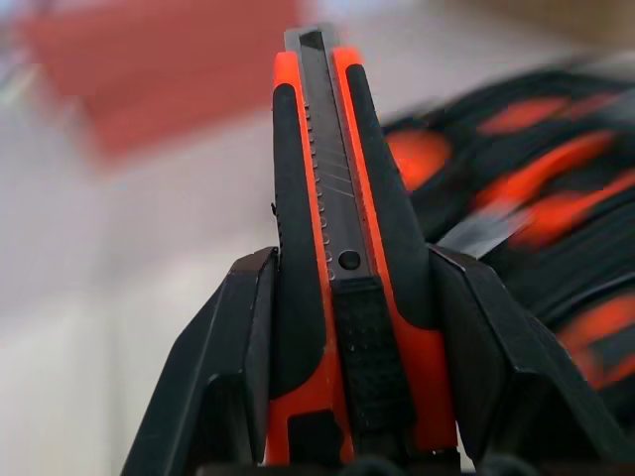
Would you say the point at (x=251, y=432) sits under 20 cm away from the camera? Return a boolean. True
How far is the knife seen at (x=332, y=228) from where the picture was taken? ~9.5 cm
How far is the point at (x=620, y=214) from me, looking through this camera? ~17.6 cm
